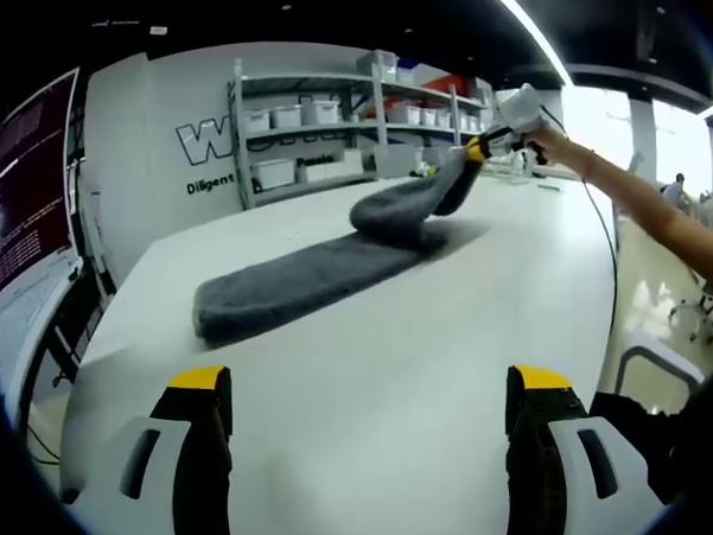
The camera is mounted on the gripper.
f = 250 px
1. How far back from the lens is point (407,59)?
3081 millimetres
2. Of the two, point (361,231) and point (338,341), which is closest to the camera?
point (338,341)
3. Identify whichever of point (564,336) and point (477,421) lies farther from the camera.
point (564,336)
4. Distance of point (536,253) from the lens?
337 millimetres
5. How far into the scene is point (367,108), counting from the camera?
2918 millimetres
